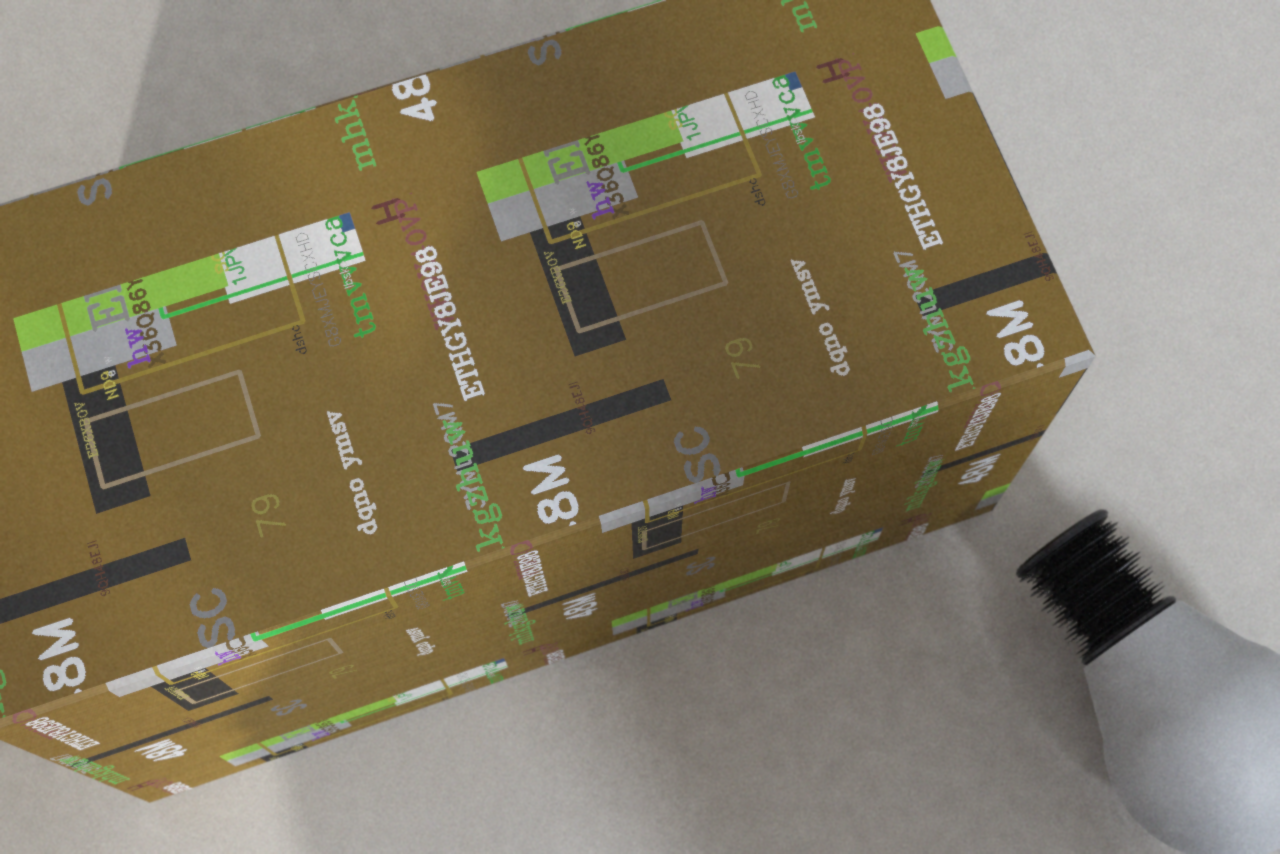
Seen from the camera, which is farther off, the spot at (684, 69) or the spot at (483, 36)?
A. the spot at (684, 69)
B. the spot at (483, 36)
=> B
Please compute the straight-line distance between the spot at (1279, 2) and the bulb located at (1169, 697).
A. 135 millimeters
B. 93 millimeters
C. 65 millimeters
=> A
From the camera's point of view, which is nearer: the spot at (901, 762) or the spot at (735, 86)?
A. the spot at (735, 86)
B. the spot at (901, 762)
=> A
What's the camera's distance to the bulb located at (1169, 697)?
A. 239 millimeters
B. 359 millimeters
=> A
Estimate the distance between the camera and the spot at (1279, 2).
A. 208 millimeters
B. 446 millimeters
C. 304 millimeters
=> C
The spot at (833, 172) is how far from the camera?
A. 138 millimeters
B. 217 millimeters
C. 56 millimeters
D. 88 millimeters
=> B
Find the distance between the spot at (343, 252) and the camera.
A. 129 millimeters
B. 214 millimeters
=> B
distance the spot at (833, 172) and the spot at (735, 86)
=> 17 millimeters.
